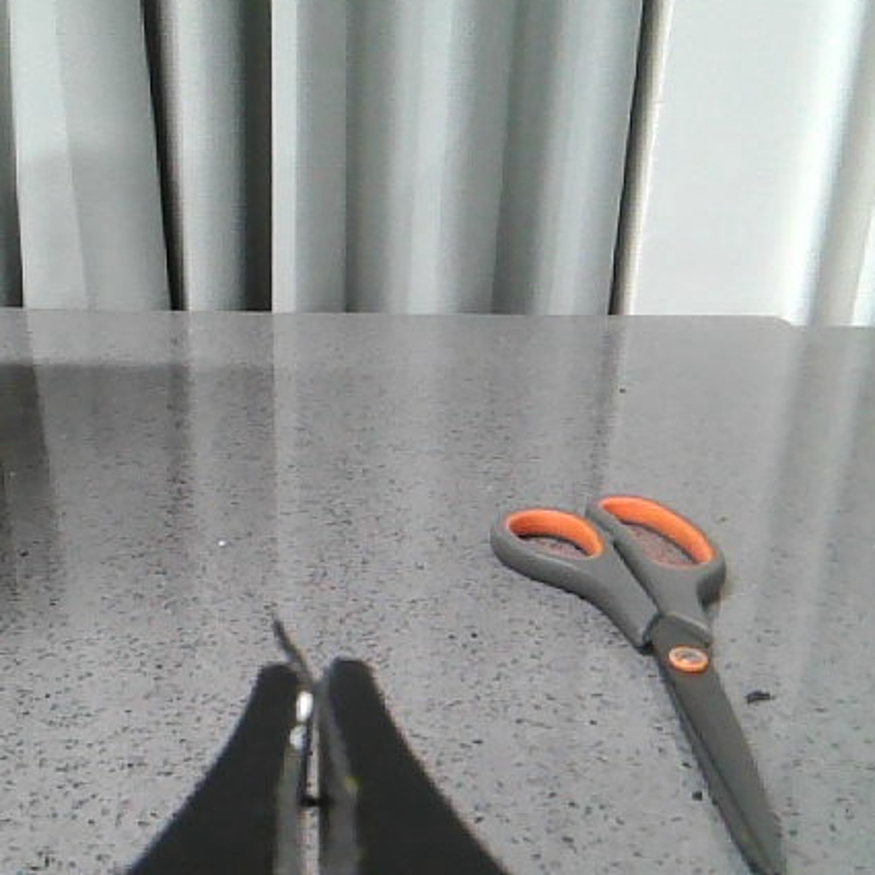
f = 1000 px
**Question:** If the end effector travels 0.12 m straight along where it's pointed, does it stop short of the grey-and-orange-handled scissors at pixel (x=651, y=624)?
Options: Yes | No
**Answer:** Yes

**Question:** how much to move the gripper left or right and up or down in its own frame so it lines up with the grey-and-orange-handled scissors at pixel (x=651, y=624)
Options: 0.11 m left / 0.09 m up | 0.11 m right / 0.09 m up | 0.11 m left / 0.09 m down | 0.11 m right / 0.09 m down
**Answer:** 0.11 m right / 0.09 m down

